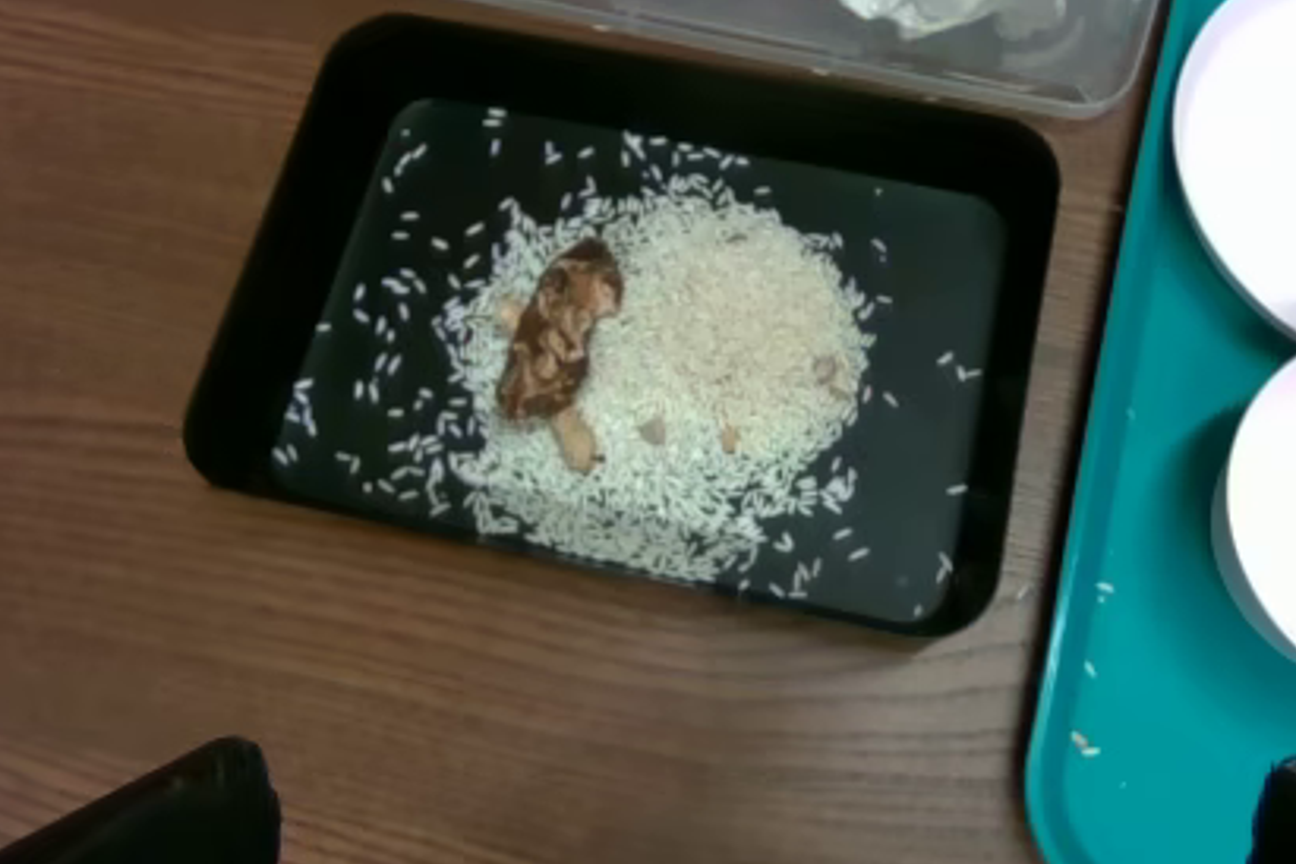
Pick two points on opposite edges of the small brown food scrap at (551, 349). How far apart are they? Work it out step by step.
Real size ≈ 7.0 cm
Opposite edges: (521, 416), (601, 241)
Size in the image = √((601 − 521)² + (416 − 241)²) = 192 px
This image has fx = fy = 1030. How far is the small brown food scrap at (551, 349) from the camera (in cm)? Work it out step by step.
Distance from the camera = focal length × real size ÷ size in the image = 1030 × 7.0 ÷ 192 = 37.6 cm
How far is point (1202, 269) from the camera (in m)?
0.38
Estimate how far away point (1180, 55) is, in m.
0.40
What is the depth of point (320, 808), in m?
0.34
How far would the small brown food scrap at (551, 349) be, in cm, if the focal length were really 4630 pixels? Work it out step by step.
Distance from the camera = focal length × real size ÷ size in the image = 4630 × 7.0 ÷ 192 = 168.8 cm
